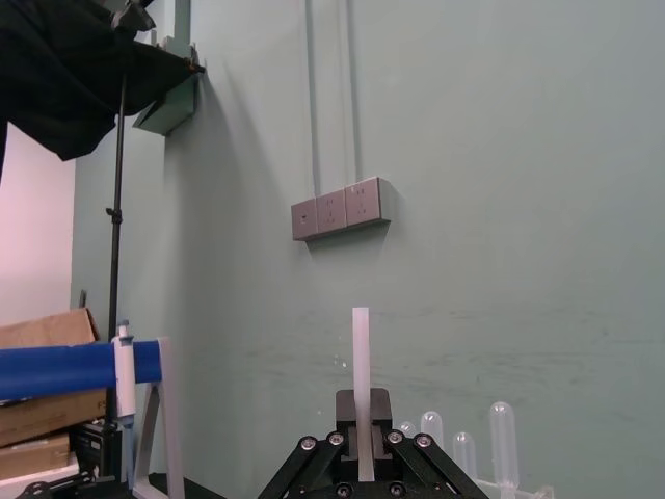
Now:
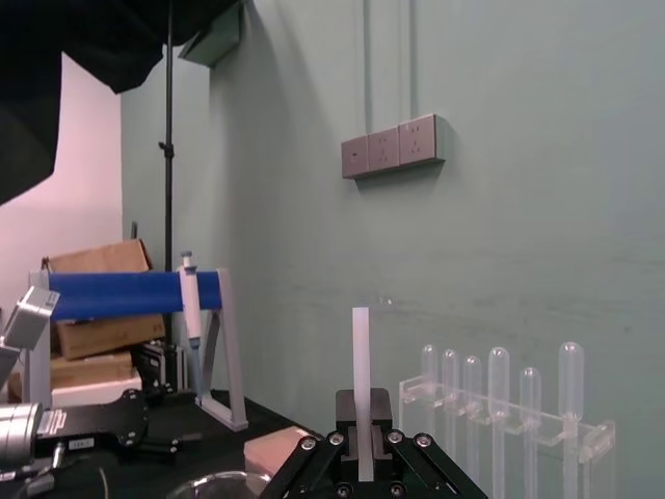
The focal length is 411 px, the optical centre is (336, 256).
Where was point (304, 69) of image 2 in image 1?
[255, 136]
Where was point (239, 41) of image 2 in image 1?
[194, 110]
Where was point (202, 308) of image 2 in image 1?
[138, 381]
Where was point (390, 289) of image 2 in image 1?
[343, 351]
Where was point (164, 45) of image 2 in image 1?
[116, 114]
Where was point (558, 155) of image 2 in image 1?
[493, 213]
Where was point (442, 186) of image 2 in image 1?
[388, 246]
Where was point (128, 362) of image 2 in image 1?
[64, 446]
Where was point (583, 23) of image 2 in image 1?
[503, 96]
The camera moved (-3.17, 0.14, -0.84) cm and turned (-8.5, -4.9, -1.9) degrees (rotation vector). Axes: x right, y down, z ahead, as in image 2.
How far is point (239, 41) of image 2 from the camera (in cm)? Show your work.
In image 1: (194, 110)
Lens distortion: small
Without the rotation = (194, 110) rotated by (8.5, 4.9, 1.9) degrees = (230, 37)
Parallax in x = 230 − 239 = -9 px, too small to triangulate
Depth by eye ≈ 139.2 cm
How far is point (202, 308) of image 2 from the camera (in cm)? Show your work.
In image 1: (138, 381)
Lens distortion: small
Without the rotation = (138, 381) rotated by (8.5, 4.9, 1.9) degrees = (182, 308)
Parallax in x = 182 − 202 = -20 px
Pixels from centre = 182 − 336 = -154 px
Depth = (focal length × move right − pixels from centre × move ahead) ÷ parallax = (411 × (-3.17) − (-154) × (-0.84)) ÷ (-20) = (-1302.87 − 129.36) ÷ (-20) = -1432.23 ÷ (-20) = 71.6 cm
